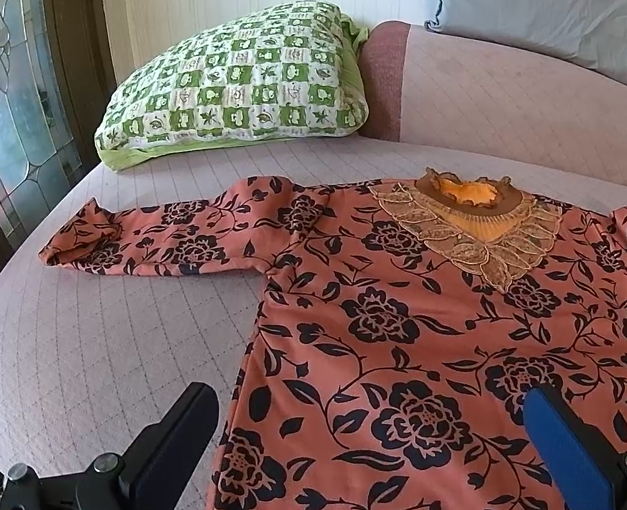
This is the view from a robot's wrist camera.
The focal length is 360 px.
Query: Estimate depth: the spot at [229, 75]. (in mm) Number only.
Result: 587
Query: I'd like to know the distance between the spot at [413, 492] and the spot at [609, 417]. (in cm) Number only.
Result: 20.5
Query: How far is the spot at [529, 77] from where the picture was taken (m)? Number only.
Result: 0.592
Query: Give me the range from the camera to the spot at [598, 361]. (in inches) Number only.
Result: 10.5
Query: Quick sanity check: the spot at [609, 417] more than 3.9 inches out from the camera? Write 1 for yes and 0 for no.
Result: 1
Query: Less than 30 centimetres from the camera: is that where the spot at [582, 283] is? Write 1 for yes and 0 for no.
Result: 0
